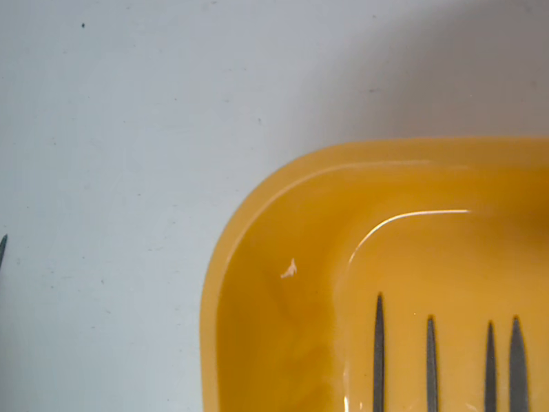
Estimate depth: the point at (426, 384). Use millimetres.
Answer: Around 163 millimetres.
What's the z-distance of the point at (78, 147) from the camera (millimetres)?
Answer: Around 242 millimetres.
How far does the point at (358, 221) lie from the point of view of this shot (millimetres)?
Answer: Around 169 millimetres.
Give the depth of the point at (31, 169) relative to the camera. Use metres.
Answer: Around 0.26 metres.
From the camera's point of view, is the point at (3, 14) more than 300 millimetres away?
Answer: No.
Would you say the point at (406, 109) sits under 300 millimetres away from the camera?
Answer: Yes.
